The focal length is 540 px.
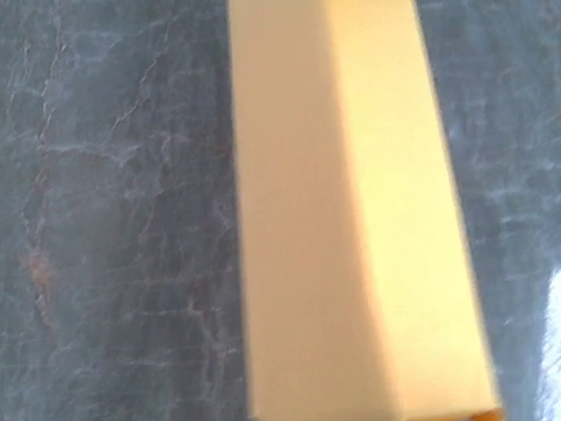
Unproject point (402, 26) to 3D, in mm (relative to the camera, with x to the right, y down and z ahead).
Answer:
(33, -49, 148)

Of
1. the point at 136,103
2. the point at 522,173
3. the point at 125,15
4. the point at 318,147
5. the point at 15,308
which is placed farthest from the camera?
the point at 125,15

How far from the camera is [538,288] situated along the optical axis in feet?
0.740

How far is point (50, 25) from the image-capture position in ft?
0.960

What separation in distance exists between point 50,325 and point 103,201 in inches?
2.39

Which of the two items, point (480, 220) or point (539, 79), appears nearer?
point (480, 220)

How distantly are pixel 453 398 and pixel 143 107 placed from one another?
21.2 centimetres

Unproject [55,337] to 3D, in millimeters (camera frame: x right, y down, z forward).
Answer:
(-96, 54, 220)

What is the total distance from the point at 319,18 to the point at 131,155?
0.494ft

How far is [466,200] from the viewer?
24.4 cm

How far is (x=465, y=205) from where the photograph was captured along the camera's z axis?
0.796ft

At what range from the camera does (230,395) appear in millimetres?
209

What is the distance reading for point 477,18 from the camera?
28.8 cm

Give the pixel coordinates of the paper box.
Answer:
(344, 230)

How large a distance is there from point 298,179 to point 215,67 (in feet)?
0.572

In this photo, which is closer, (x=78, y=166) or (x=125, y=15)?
(x=78, y=166)

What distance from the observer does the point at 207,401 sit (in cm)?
20.8

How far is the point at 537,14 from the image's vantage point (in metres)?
0.288
